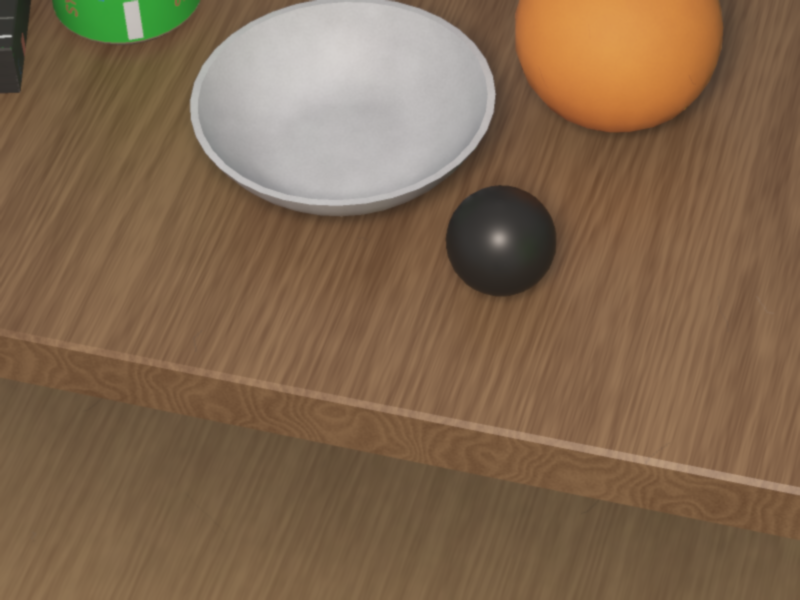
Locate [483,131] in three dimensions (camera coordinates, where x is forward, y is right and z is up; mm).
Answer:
(1016, 33, 67)

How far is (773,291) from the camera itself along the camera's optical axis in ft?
3.267

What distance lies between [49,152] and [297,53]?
111 millimetres

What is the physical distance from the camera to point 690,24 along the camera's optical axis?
101.1cm

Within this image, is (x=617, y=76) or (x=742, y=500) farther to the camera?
(x=617, y=76)

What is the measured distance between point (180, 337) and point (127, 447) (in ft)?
2.725

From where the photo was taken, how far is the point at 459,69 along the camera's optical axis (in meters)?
1.055

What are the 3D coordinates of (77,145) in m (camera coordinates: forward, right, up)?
(1.067, -0.134, 0.064)

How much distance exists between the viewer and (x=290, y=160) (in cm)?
105.0

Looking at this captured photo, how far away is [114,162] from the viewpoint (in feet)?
3.477

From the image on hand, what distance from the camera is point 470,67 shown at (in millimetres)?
1049

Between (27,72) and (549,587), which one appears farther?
(549,587)

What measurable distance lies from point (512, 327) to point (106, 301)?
0.523ft

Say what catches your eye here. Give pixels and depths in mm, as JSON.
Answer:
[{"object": "bowl", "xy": [342, 105], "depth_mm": 1072}]

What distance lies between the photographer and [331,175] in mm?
1043

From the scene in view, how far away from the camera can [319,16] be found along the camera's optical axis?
1.074 metres

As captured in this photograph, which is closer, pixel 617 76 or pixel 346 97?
pixel 617 76

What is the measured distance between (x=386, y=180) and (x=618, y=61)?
10.7cm
